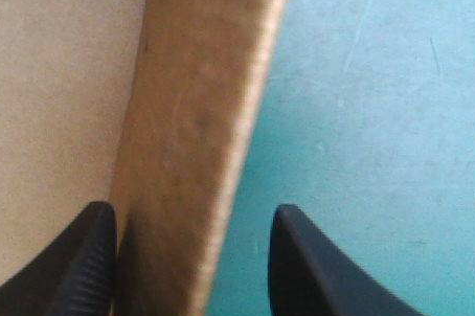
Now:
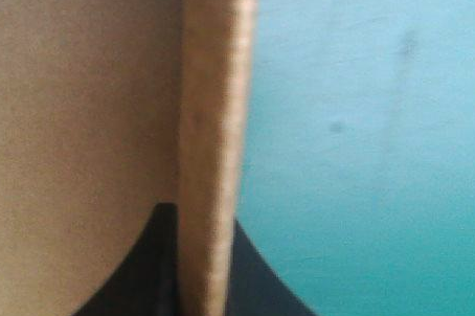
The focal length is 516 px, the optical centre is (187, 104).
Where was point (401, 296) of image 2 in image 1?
out of view
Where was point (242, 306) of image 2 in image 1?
on the gripper
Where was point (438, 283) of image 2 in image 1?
out of view
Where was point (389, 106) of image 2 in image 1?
out of view
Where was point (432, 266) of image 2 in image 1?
out of view
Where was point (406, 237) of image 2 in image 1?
out of view
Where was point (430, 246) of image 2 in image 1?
out of view
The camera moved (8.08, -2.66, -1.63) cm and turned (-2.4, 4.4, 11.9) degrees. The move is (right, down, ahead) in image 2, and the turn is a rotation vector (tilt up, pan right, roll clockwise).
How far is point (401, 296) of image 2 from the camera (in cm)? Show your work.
Match in image 1: out of view, so can't triangulate
Depth ≈ 21.6 cm
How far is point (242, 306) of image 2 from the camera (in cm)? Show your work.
Match in image 1: it moves with the camera, so can't triangulate
Depth ≈ 7.7 cm
